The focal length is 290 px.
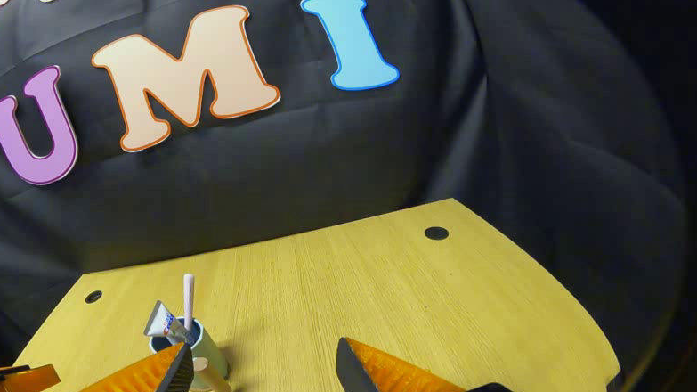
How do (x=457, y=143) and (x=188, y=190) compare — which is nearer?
(x=188, y=190)

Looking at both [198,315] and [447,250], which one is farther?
[447,250]

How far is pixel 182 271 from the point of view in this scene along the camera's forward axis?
63.1 centimetres

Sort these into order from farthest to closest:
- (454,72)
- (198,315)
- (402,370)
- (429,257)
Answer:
(454,72), (429,257), (198,315), (402,370)

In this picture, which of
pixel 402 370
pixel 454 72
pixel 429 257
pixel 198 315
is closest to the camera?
pixel 402 370

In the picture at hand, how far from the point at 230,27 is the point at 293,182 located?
1.563 ft

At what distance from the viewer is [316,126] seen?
0.685m

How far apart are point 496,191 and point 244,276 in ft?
2.810

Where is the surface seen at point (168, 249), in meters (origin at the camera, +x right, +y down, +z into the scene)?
(-0.503, 0.169, 0.674)

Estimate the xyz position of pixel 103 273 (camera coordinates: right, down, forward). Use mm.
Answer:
(-745, 266, 607)

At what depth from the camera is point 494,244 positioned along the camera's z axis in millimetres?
630

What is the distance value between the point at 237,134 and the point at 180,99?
171 mm

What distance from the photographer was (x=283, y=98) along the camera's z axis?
631mm

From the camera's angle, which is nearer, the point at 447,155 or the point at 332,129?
the point at 332,129

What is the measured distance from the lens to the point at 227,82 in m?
0.569

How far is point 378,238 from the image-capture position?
2.373 ft

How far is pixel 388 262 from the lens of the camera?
24.22 inches

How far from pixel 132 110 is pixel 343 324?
27.76 inches

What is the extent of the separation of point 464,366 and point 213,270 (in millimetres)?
616

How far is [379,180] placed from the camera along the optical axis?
807 millimetres

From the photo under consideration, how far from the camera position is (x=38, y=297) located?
18.22 inches

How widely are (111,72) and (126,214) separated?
0.440 meters

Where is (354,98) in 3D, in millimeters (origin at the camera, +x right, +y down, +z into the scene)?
(30, -278, 688)
